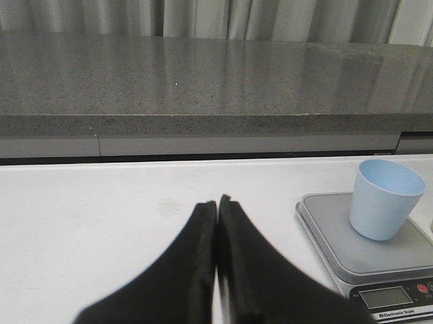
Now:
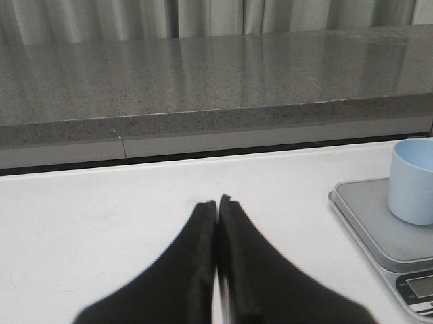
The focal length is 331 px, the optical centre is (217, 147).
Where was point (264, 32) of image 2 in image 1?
[248, 38]
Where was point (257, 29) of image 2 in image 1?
[241, 35]
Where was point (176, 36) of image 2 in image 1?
[159, 35]
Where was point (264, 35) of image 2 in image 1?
[248, 42]
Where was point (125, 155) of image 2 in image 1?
[98, 153]
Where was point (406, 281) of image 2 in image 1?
[359, 293]
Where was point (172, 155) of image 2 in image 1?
[147, 156]
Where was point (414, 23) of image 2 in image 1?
[390, 43]
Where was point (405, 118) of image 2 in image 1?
[373, 135]
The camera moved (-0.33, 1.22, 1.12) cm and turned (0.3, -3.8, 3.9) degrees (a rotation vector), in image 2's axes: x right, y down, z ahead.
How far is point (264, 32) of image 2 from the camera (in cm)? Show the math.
Match in image 1: (248, 38)
Lens distortion: small
With the camera's turn undone = (248, 38) rotated by (-0.3, 3.8, -3.9) degrees = (263, 36)
Parallax in y = 36 − 32 = 4 px, too small to triangulate
Depth by eye ≈ 111.2 cm
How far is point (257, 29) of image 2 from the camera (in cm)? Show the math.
Match in image 1: (241, 35)
Lens distortion: small
With the camera's turn undone = (241, 35) rotated by (-0.3, 3.8, -3.9) degrees = (255, 34)
Parallax in y = 34 − 29 = 5 px, too small to triangulate
Depth by eye ≈ 110.4 cm
